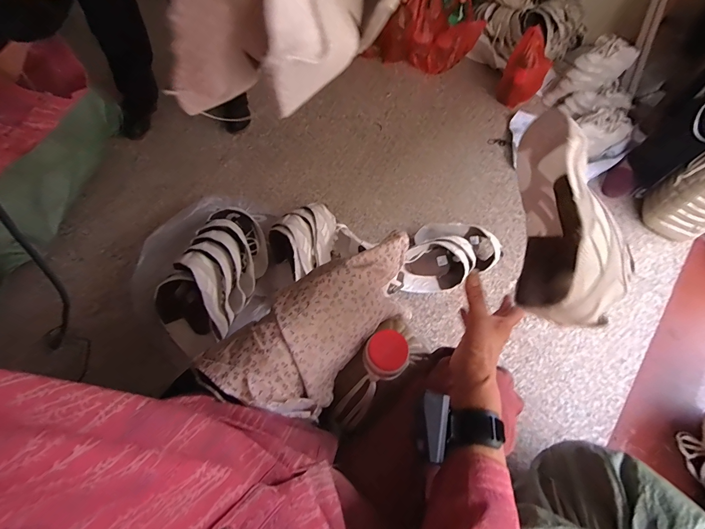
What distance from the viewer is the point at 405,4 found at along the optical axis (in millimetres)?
1320

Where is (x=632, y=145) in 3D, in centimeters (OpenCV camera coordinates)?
(103.2, -43.7, 126.5)

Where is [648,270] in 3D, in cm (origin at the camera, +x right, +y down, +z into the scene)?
(93.4, 1.9, 108.4)

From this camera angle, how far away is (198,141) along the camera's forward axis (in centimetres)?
119.8

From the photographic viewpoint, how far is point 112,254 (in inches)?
38.66

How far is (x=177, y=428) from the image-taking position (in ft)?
0.88

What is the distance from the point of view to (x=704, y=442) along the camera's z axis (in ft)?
2.59

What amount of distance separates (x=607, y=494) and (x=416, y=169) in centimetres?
100.4

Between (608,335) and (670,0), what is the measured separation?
132.0 centimetres

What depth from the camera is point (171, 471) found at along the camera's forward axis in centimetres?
21.3

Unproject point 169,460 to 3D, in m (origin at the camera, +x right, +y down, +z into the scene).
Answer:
(-0.114, 0.122, 0.214)

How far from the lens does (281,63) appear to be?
93 mm

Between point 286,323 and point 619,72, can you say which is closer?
point 286,323

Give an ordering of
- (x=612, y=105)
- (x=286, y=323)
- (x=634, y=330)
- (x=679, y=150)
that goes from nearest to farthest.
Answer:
1. (x=286, y=323)
2. (x=634, y=330)
3. (x=679, y=150)
4. (x=612, y=105)

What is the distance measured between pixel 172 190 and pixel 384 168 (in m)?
0.71

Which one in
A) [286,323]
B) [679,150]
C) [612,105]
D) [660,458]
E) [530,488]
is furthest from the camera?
[612,105]

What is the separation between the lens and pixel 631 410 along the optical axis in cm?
87.3

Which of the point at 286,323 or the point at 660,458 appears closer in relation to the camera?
the point at 286,323

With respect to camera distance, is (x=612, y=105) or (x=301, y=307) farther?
(x=612, y=105)

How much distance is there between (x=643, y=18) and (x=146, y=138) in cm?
206.4

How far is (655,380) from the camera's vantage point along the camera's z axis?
892 millimetres

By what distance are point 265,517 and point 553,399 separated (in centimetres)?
86.6

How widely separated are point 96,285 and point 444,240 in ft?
3.16
